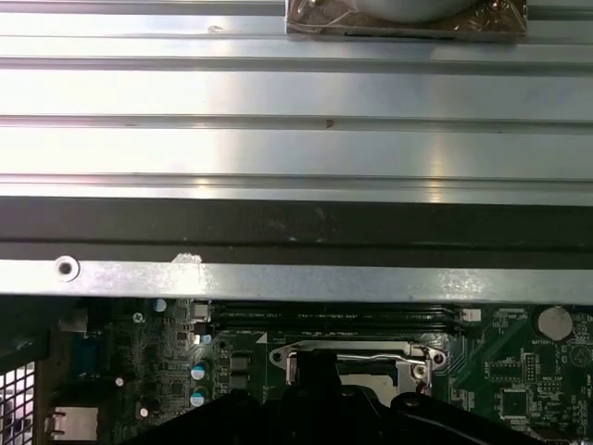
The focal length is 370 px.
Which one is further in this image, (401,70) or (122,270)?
(401,70)

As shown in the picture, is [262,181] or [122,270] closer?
[122,270]

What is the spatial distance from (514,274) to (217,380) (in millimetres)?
186

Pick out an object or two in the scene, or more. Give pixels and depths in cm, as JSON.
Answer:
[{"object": "motherboard", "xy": [519, 372], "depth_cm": 21.3}]

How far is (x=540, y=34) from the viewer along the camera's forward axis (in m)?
0.248

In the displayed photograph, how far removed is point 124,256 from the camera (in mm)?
68

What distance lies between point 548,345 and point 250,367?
17.5cm

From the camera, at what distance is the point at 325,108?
0.804 feet

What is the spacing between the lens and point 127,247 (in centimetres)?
6.9

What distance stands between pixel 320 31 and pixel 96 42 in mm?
151

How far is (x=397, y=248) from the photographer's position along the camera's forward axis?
0.068 m

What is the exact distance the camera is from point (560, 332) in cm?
20.9

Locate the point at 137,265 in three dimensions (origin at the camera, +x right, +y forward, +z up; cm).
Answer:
(-2.9, 6.9, -0.7)

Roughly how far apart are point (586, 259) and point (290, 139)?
0.643ft

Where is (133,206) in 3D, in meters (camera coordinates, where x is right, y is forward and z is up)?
(-0.030, 0.068, 0.004)

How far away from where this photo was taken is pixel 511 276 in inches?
2.69

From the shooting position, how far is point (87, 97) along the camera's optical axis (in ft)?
0.799

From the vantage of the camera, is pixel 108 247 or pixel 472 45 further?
pixel 472 45
